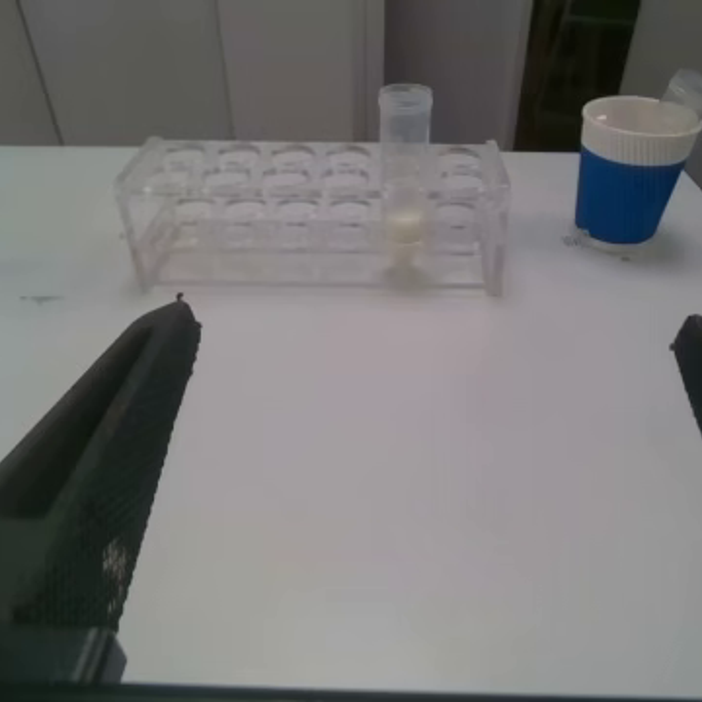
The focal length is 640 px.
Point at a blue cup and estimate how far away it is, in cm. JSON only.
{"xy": [628, 164], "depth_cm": 41.3}
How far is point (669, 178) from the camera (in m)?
0.424
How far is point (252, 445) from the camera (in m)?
0.312
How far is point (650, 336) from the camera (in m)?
0.383
